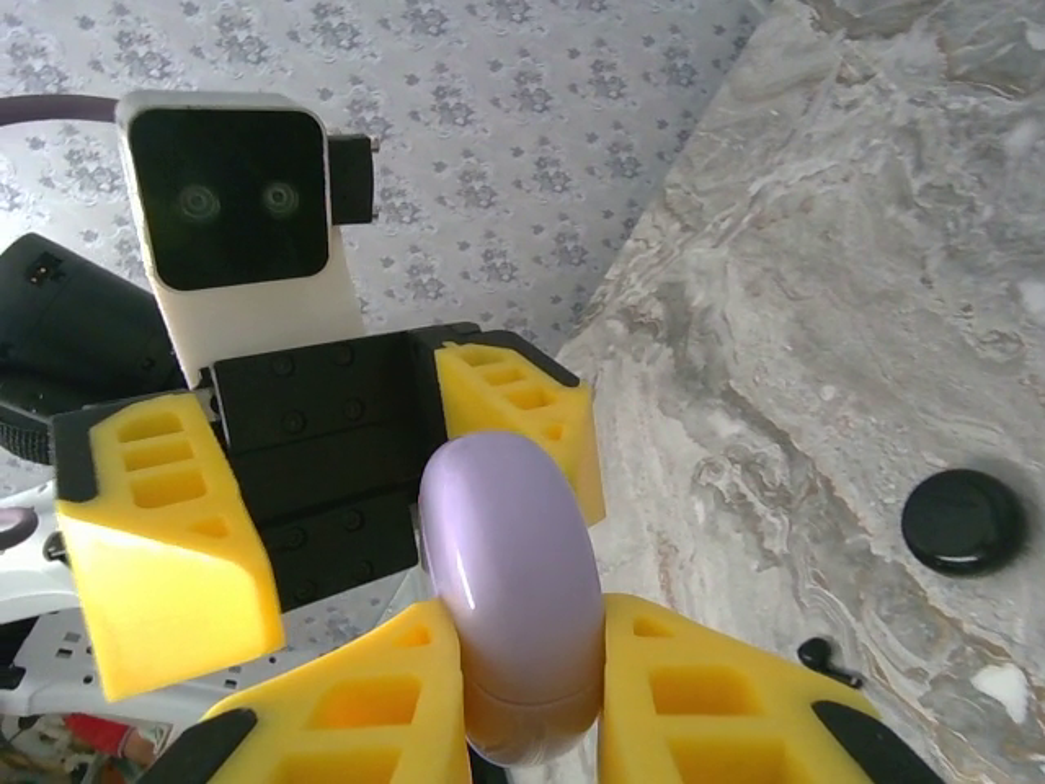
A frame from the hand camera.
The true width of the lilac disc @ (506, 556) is 2.0 cm.
